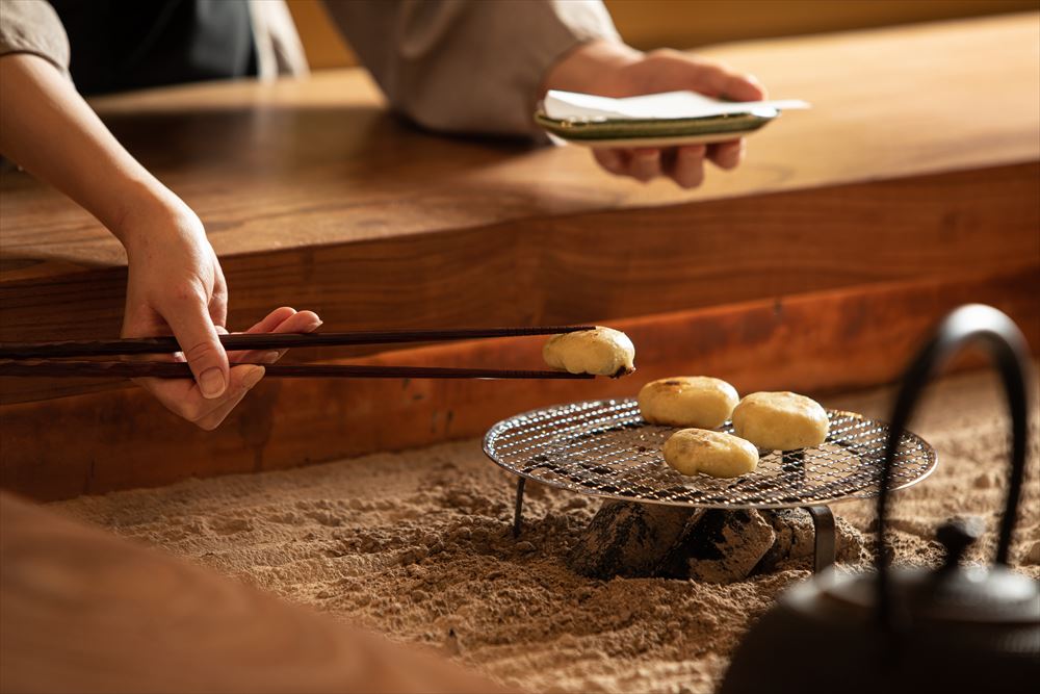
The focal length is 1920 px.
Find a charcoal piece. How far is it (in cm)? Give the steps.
Position in the image: (627, 539)
Edges: (567, 564), (696, 512)
Apparent span = √((696 − 567)² + (564 − 512)²) = 139 px
Actual span ≈ 7.5 cm
Distance from the camera = focal length × actual span ÷ apparent span = 1920 × 7.5 ÷ 139 = 103.6 cm
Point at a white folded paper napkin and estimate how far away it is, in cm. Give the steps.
Position in the image: (651, 106)
Edges: (543, 106), (807, 106)
Apparent span = 807 − 543 = 264 px
Actual span ≈ 17.5 cm
Distance from the camera = focal length × actual span ÷ apparent span = 1920 × 17.5 ÷ 264 = 127.3 cm
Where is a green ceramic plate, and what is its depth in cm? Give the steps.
Position in the image: (655, 129)
Edges: (535, 121), (778, 114)
Apparent span = √((778 − 535)² + (121 − 114)²) = 243 px
Actual span ≈ 15.8 cm
Distance from the camera = focal length × actual span ÷ apparent span = 1920 × 15.8 ÷ 243 = 124.8 cm
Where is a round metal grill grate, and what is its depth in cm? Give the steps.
Position in the image: (646, 477)
Edges: (484, 445), (927, 473)
Apparent span = √((927 − 484)² + (473 − 445)²) = 444 px
Actual span ≈ 23.6 cm
Distance from the camera = focal length × actual span ÷ apparent span = 1920 × 23.6 ÷ 444 = 102.1 cm
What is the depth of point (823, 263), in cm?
134.9
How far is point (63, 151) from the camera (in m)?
1.105
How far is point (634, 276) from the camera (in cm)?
130.1
